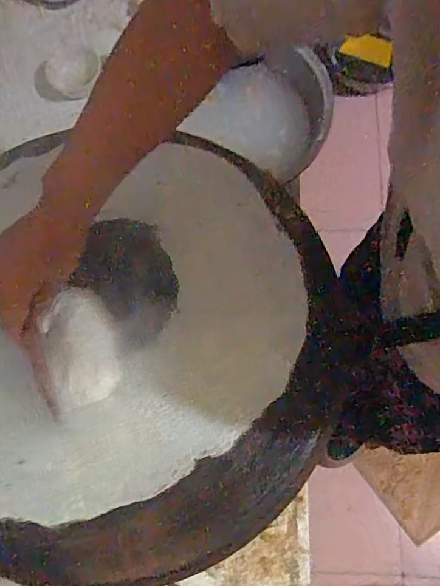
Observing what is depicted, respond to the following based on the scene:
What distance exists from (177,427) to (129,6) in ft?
2.760

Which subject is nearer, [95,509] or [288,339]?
[95,509]

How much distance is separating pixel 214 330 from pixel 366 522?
2.937 ft

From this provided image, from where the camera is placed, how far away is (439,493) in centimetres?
114.9

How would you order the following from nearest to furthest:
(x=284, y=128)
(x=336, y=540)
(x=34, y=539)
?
(x=34, y=539), (x=284, y=128), (x=336, y=540)

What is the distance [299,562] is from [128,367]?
1.388 feet

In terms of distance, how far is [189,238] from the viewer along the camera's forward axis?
553mm

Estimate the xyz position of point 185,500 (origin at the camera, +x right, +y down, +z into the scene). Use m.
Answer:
(-0.036, 0.212, 0.453)

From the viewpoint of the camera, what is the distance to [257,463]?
0.467 meters

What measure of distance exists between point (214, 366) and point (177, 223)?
171 mm

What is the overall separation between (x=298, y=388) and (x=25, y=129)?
0.749 meters

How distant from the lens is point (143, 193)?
21.84 inches

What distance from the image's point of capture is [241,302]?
1.758 feet

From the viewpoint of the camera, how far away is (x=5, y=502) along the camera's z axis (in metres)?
0.446

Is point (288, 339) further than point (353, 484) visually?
No

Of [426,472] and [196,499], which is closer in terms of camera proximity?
[196,499]

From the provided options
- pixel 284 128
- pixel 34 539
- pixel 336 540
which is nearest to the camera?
pixel 34 539

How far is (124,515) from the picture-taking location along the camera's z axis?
1.452 feet

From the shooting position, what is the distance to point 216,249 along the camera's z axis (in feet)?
1.816

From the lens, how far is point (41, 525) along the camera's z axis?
0.441 metres

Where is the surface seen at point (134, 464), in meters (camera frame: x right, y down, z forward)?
(-0.087, 0.176, 0.455)

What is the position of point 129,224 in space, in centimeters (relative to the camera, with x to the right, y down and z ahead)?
(-10.3, -7.5, 54.4)

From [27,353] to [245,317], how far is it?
0.242 m
